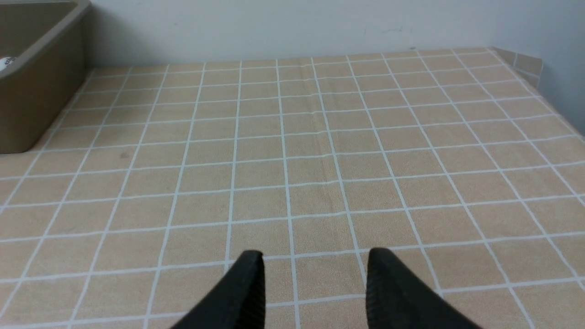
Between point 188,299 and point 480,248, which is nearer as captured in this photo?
point 188,299

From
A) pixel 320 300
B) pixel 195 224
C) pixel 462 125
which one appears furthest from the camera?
pixel 462 125

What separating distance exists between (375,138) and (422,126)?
0.05 metres

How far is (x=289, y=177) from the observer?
1.195 ft

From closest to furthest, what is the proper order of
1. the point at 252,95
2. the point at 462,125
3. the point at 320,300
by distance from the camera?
the point at 320,300, the point at 462,125, the point at 252,95

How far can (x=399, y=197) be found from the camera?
0.34 meters

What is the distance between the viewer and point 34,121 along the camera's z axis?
404 mm

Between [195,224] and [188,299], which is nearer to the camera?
[188,299]

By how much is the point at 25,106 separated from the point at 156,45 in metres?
0.20

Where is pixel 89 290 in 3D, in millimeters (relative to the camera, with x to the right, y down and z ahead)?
(-141, 79, 278)

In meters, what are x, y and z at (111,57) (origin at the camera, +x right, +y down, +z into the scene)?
(-0.250, -0.151, 0.549)

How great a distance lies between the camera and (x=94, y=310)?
266 mm

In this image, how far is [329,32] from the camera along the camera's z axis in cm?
54.5

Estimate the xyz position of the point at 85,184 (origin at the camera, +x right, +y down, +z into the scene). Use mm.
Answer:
(-189, 11, 364)

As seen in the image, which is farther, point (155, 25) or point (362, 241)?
point (155, 25)

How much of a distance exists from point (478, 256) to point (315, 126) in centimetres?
20.4

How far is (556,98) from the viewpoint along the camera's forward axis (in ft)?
2.05

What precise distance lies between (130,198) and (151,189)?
0.71 inches

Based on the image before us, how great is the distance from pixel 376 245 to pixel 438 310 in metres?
0.22

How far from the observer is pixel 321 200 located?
0.34 meters

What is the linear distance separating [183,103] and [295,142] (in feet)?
0.50

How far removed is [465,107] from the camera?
0.45m

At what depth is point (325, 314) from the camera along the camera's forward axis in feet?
0.85
